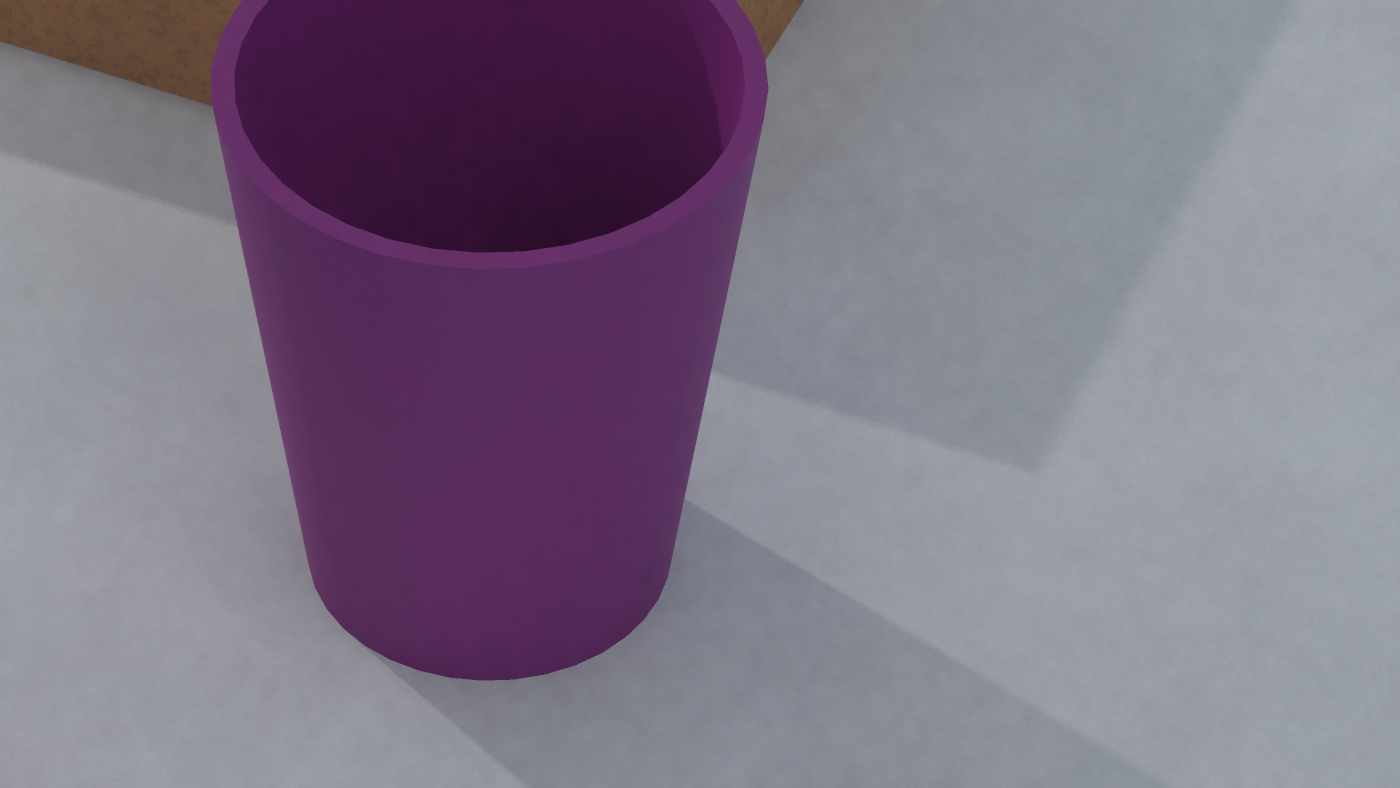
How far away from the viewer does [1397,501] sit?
2.887 feet

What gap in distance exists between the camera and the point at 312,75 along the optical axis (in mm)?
834

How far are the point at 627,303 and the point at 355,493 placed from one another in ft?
0.176

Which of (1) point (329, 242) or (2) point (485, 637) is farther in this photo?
(2) point (485, 637)

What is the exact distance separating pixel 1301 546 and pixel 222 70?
17.0 cm

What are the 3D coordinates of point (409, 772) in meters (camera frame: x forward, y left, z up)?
(0.839, 0.039, -0.050)

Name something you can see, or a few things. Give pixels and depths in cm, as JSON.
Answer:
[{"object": "cup", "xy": [489, 375], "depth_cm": 80.0}]

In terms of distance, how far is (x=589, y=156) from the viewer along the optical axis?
85.2cm

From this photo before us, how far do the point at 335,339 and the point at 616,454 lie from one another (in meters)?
0.042

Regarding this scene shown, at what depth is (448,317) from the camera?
792 mm

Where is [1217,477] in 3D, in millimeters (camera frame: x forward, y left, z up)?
(883, -72, -12)

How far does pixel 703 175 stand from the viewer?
32.83 inches

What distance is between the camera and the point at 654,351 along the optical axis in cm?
81.0

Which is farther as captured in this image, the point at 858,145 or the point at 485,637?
the point at 858,145

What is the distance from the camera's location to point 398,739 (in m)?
0.843

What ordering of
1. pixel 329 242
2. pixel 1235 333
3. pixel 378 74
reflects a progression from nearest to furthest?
pixel 329 242, pixel 378 74, pixel 1235 333

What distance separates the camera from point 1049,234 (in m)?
0.918

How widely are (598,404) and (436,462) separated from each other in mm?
23
